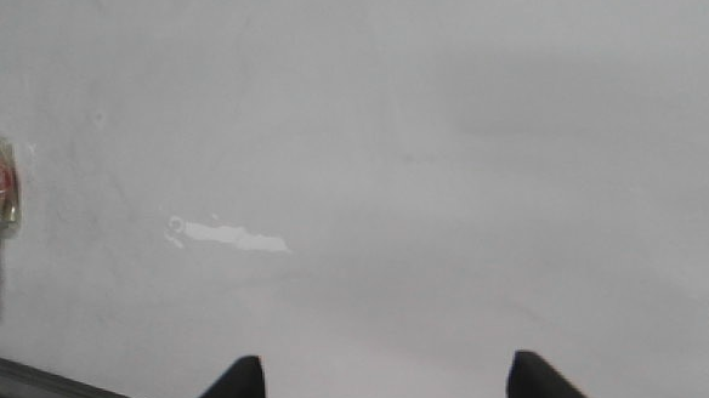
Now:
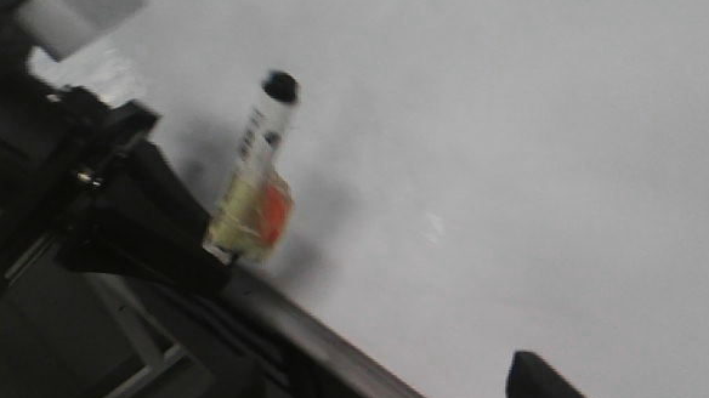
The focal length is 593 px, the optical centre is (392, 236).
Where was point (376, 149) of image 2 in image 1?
[72, 173]
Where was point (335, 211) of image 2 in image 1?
[47, 252]
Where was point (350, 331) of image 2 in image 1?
[98, 376]
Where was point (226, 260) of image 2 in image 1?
moved
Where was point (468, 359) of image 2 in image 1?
[222, 362]
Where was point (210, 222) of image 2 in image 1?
moved
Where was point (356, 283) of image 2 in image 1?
[90, 322]
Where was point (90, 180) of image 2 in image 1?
moved
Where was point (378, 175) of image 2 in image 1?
[81, 200]
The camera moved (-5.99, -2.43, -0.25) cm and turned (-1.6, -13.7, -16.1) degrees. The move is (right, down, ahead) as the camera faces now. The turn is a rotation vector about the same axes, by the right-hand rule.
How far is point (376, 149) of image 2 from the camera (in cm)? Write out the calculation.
In image 1: (72, 173)
Lens distortion: small
With the camera's turn undone = (72, 173) rotated by (1.6, 13.7, 16.1) degrees = (263, 102)
Disparity in x = 263 - 376 = -113 px
Pixels from centre = 263 - 392 = -129 px
Depth = (focal length * move right - pixels from centre * move ahead) / disparity = (593 * (-5.99) - (-129) * (-0.25)) / (-113) = (-3552.07 - 32.25) / (-113) = -3584.32 / (-113) = 31.7 cm
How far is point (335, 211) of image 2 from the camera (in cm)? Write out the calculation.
In image 1: (47, 252)
Lens distortion: small
With the camera's turn undone = (47, 252) rotated by (1.6, 13.7, 16.1) degrees = (225, 166)
Disparity in x = 225 - 335 = -110 px
Pixels from centre = 225 - 392 = -167 px
Depth = (focal length * move right - pixels from centre * move ahead) / disparity = (593 * (-5.99) - (-167) * (-0.25)) / (-110) = (-3552.07 - 41.75) / (-110) = -3593.82 / (-110) = 32.7 cm
